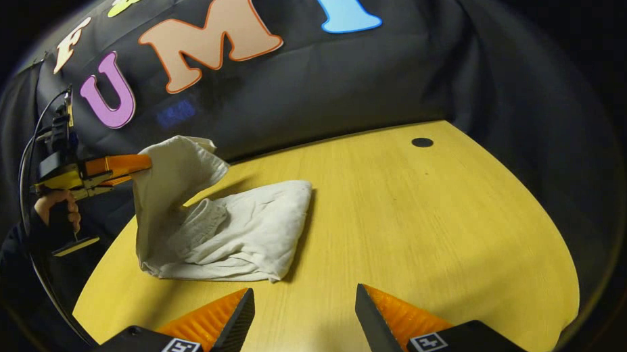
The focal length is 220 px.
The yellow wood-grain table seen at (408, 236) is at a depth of 27.5 centimeters.
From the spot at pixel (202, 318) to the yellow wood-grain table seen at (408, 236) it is 27.5 centimeters.
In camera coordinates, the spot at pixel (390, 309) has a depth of 9.9 centimeters.
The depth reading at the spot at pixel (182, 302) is 26.0 centimeters.
